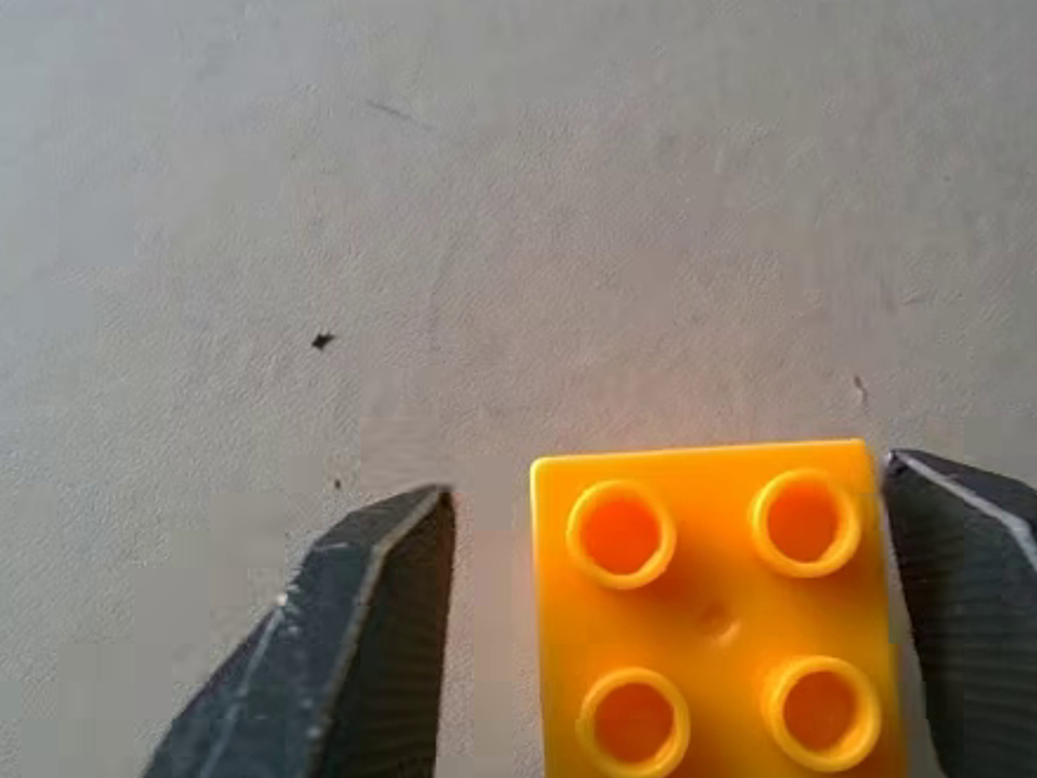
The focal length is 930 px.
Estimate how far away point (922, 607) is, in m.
0.097
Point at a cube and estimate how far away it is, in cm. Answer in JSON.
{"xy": [717, 628], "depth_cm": 9.1}
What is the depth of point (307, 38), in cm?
14.1
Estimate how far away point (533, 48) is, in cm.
13.6
